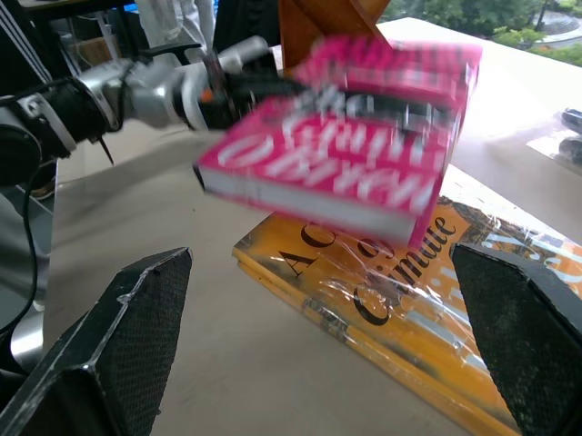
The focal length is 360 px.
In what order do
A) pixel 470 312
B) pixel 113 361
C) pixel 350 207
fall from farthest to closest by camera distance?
pixel 350 207 > pixel 470 312 > pixel 113 361

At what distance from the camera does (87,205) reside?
0.368 metres

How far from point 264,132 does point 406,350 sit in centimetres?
16.0

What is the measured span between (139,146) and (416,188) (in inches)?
14.73

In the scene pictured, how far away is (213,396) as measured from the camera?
203 mm

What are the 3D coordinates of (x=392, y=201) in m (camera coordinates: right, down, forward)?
(0.052, -0.008, 0.175)

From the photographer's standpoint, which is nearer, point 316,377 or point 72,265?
point 316,377

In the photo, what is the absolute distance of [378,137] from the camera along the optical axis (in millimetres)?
216

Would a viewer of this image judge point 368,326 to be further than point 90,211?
No

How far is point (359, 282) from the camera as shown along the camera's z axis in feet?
0.764

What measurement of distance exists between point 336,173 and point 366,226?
3.4 centimetres

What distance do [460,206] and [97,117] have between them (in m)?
0.344

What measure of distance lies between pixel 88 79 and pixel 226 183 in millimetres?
235

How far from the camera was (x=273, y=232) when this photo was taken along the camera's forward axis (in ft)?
0.896

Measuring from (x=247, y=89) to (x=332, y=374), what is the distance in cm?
22.3

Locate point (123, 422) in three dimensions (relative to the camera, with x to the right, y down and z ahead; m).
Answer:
(-0.029, 0.037, 0.063)

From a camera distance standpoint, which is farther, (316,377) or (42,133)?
(42,133)

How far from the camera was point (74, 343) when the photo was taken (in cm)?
6.0

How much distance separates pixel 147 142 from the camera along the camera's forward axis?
45.6cm

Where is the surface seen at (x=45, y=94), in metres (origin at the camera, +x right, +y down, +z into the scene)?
(-0.227, -0.116, 0.333)

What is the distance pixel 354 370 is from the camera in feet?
0.685

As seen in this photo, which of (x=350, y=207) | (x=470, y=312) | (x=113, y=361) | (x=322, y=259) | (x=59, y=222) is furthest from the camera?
(x=59, y=222)

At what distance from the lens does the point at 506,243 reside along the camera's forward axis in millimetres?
240
